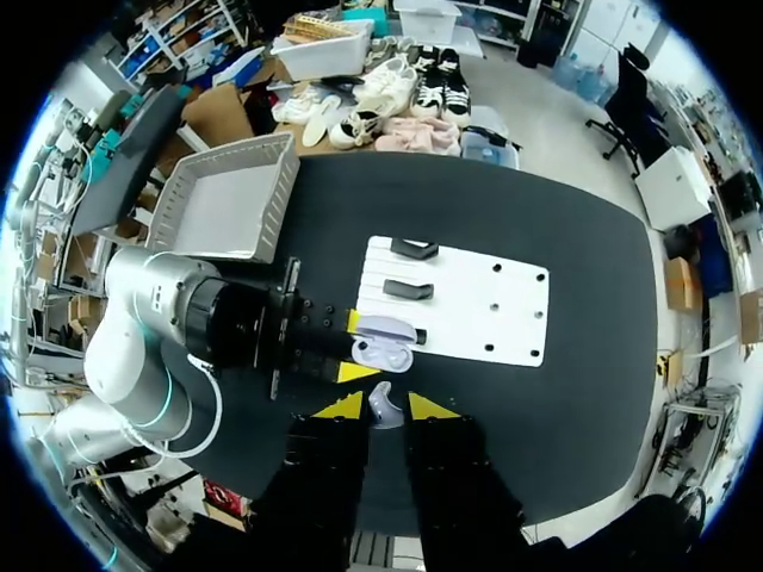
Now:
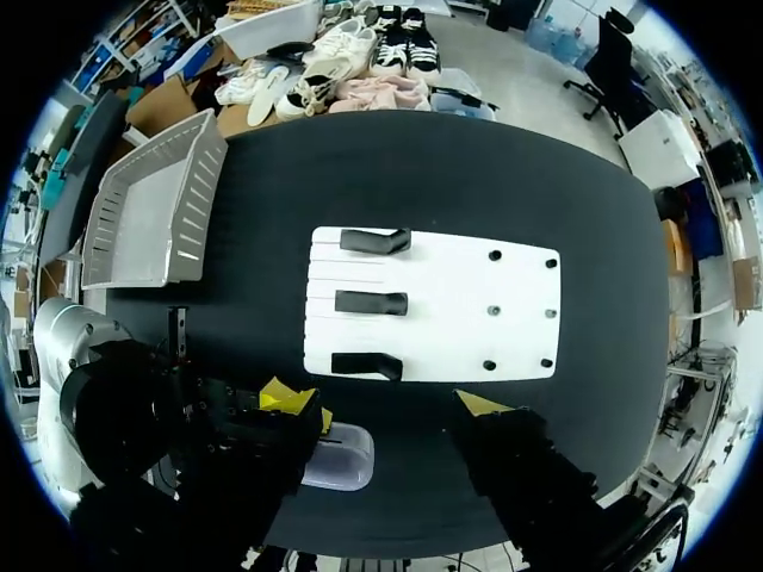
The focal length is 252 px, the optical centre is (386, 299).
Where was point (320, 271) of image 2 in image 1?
[372, 266]
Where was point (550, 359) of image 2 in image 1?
[538, 350]
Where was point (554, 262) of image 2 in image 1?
[543, 277]
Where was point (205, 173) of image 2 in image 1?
[285, 182]
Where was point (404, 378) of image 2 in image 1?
[425, 349]
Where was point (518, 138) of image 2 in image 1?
[524, 181]
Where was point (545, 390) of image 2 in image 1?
[534, 376]
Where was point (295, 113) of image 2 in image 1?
[346, 141]
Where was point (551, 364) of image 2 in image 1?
[538, 354]
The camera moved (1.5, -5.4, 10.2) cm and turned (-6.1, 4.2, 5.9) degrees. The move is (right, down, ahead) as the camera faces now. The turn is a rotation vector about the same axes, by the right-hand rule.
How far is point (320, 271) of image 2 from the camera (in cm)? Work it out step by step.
Same point in image 1: (372, 266)
Lens distortion: small
Without the rotation = (372, 266) rotated by (6.1, -4.2, -5.9) degrees = (348, 241)
Parallax in y = 241 - 271 = -30 px
Pixels from centre = 241 - 299 = -58 px
Depth = (focal length × move down - pixels from centre × move ahead) / parallax = (252 × (-5.4) - (-58) × 10.2) / (-30) = (-1360.8 - (-591.6)) / (-30) = -769.2 / (-30) = 25.6 cm
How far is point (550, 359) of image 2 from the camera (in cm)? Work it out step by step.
Same point in image 1: (538, 350)
Lens distortion: too large to triangulate
Depth ≈ 25.7 cm
